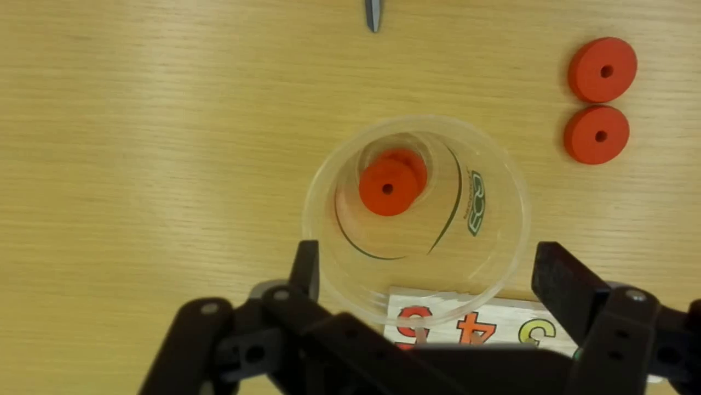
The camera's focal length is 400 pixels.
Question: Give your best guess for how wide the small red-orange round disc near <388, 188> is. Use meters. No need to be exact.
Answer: 0.04 meters or so.

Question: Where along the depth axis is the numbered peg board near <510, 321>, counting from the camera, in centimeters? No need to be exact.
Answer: The camera is 30 centimeters from the numbered peg board near <510, 321>.

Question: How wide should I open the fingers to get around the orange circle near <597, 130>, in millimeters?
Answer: It measures about 38 millimeters.

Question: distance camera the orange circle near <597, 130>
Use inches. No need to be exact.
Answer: The orange circle near <597, 130> sits about 10 inches away.

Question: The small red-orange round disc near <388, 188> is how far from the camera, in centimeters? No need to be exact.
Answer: Roughly 26 centimeters from the viewpoint.

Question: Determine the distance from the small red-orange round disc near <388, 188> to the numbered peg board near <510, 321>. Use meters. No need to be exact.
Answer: 0.14 meters or so.

